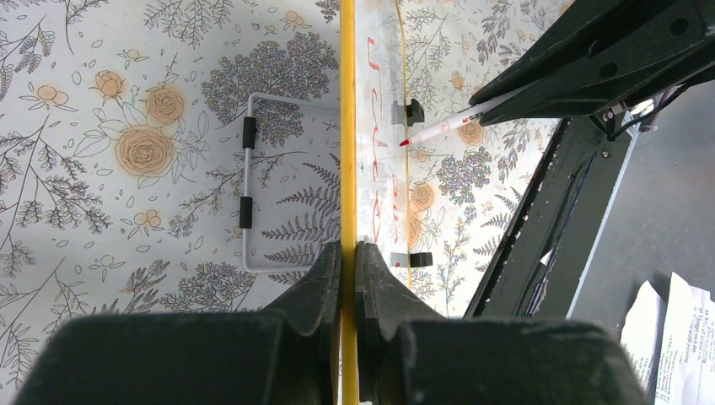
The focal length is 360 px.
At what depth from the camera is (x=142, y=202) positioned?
27.3cm

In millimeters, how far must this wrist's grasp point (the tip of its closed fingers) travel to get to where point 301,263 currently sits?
181

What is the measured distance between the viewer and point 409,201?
37.2 cm

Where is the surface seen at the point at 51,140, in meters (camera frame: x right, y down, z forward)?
(-0.217, -0.046, 0.253)

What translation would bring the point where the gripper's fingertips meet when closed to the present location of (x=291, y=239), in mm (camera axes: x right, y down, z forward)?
(-57, 10, 169)

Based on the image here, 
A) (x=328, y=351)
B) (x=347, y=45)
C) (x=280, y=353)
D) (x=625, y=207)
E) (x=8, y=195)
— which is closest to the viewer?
(x=280, y=353)

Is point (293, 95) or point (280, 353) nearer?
point (280, 353)

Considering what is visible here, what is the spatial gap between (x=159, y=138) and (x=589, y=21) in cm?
29.7

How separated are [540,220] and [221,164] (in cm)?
37.4

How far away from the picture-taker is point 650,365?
51.1 centimetres

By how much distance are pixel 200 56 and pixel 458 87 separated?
0.887 feet

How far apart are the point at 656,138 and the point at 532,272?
34.9 cm

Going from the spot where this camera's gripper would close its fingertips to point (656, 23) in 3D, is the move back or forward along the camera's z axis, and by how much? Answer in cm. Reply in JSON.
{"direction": "forward", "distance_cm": 2.0}

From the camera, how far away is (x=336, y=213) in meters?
0.338

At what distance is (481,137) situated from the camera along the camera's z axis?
1.379 ft

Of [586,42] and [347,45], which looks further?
[586,42]

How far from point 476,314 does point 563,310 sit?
137 mm

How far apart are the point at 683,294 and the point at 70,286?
76.4 cm

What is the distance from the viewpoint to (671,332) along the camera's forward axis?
20.90 inches

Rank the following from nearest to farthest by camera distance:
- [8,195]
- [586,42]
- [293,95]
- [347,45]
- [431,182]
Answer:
[347,45], [586,42], [8,195], [293,95], [431,182]

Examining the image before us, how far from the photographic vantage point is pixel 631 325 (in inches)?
19.87

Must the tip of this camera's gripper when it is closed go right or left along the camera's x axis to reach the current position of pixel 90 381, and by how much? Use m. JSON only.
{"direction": "left", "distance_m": 0.021}

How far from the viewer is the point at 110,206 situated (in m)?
0.264

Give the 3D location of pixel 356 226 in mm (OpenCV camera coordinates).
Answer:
(-1, 8, 136)

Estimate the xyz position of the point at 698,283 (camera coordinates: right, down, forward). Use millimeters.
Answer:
(552, 125, 583)

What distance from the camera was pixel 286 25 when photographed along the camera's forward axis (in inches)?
13.04
